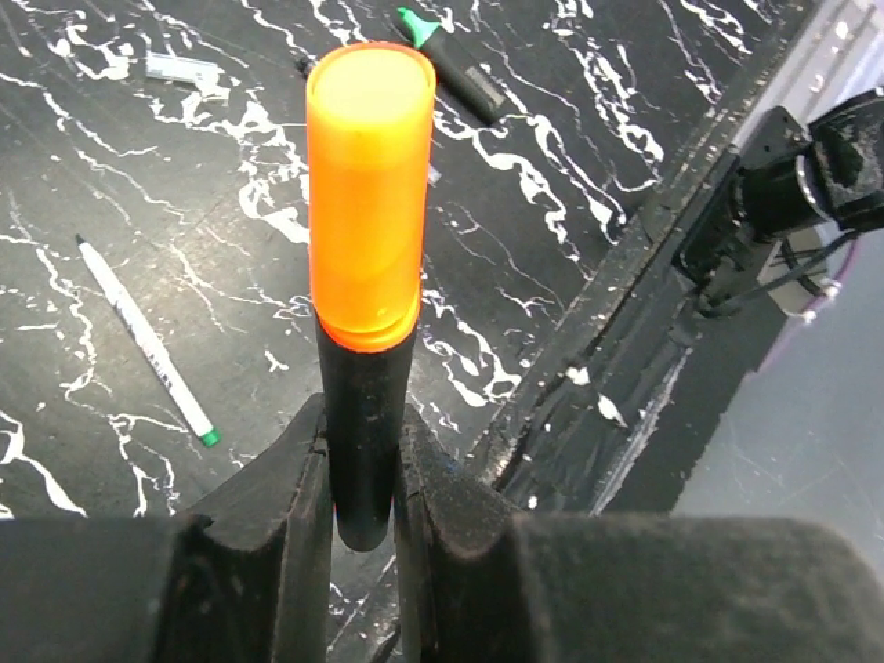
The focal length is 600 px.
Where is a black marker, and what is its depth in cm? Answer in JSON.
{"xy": [463, 76], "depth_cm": 40.8}
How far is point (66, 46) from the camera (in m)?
0.34
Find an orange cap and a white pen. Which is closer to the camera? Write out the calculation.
Orange cap: at (373, 79), depth ≈ 6.8 cm
White pen: at (118, 296), depth ≈ 32.3 cm
Depths: 6.8 < 32.3
Closer: orange cap
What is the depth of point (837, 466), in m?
0.49
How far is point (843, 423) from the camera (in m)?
0.50
